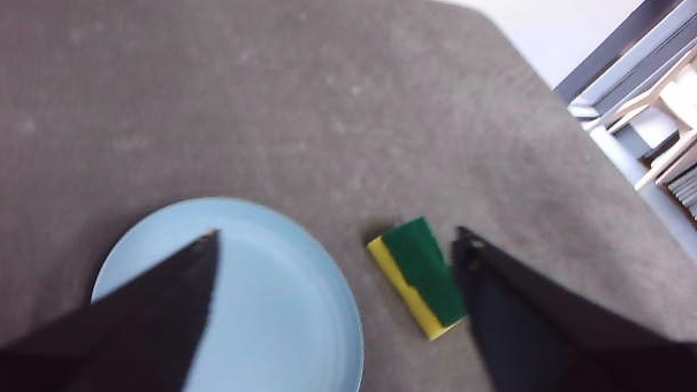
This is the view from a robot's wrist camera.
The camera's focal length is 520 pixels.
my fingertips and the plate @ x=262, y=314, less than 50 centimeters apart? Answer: yes
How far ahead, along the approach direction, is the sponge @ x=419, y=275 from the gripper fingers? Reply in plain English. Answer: Only counting the approach direction, the sponge @ x=419, y=275 is forward of the fingertip plane by 298 millimeters.
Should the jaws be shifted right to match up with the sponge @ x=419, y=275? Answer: yes
